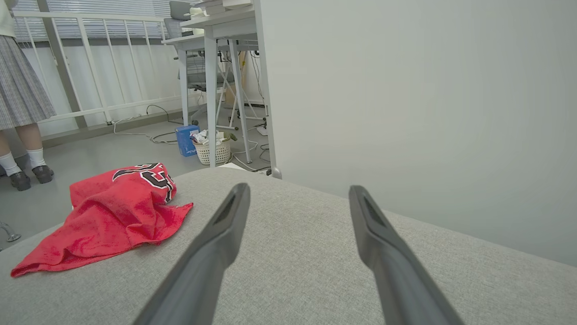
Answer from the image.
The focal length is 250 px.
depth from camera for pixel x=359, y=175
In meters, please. ~0.640 m.
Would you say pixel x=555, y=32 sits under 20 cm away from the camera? No.
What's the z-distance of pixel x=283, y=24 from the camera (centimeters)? ~64.9 cm.
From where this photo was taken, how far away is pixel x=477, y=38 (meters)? ~0.397 m.
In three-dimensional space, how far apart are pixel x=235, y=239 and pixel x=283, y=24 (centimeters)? ~67.9 cm.
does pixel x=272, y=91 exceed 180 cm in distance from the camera No.
